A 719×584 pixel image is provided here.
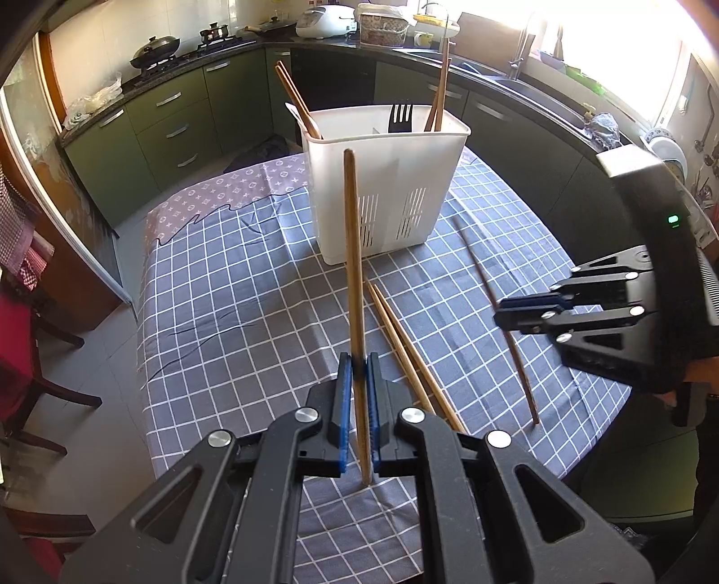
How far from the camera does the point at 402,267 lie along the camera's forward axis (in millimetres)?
314

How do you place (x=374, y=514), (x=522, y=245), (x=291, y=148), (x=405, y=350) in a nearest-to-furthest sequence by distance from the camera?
(x=374, y=514), (x=405, y=350), (x=522, y=245), (x=291, y=148)

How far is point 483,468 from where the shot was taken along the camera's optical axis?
6.2cm

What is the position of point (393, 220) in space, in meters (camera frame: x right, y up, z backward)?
(0.038, 0.075, -0.273)

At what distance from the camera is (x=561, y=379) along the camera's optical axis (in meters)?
0.246

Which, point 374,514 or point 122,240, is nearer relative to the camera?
point 374,514

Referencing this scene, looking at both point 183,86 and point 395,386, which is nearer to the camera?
point 395,386

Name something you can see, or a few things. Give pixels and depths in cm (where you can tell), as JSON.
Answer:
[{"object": "black fork", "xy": [400, 117], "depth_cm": 22.8}, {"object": "white slotted utensil holder", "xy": [386, 188], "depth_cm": 23.1}, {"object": "light wooden chopstick", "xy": [354, 269]}, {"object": "grey checked cloth", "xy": [224, 292], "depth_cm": 28.7}]

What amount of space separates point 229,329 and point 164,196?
1.674 meters

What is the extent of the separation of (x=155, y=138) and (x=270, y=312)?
155.8 cm

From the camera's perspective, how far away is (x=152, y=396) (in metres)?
0.218

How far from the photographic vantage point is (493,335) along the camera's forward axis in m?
0.274

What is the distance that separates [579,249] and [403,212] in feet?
2.634

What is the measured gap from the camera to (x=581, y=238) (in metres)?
0.655

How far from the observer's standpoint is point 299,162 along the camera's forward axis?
1.359 feet

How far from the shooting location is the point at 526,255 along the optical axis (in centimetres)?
33.8

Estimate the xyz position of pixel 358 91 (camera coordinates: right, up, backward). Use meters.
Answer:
(0.008, 0.870, -0.957)

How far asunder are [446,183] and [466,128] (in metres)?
0.062
